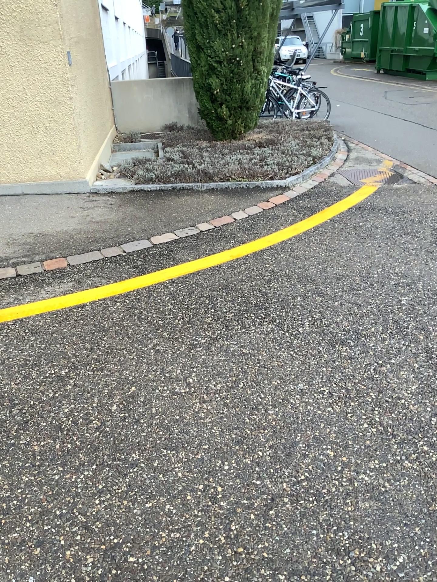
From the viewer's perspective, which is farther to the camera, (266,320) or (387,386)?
(266,320)

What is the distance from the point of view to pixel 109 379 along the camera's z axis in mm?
2295

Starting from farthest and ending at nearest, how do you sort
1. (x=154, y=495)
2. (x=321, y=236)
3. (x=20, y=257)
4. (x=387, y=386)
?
(x=321, y=236) → (x=20, y=257) → (x=387, y=386) → (x=154, y=495)

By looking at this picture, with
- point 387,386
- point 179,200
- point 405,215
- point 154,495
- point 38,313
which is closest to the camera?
point 154,495

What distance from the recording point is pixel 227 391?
223 cm

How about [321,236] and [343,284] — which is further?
[321,236]

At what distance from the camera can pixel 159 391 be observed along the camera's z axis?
2.23m

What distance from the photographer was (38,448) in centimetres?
192

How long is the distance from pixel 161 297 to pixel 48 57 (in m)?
2.83

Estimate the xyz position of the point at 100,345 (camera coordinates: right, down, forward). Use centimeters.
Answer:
(-62, 32, 255)

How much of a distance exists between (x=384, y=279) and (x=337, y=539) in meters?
2.03

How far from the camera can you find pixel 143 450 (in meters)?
1.90

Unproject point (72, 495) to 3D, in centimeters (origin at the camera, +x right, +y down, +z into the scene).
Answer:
(-51, 75, 172)

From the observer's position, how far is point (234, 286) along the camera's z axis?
317 cm

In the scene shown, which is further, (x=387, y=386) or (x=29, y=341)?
(x=29, y=341)

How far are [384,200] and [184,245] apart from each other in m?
2.20

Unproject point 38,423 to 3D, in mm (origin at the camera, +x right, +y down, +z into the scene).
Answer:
(-758, 586, 2045)

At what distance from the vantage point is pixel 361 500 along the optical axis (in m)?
1.70

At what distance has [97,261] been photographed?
353 cm

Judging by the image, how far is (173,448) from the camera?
192cm

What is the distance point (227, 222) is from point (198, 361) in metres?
1.99

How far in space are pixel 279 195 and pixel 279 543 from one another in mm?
3714

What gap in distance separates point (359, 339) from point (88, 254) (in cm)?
208
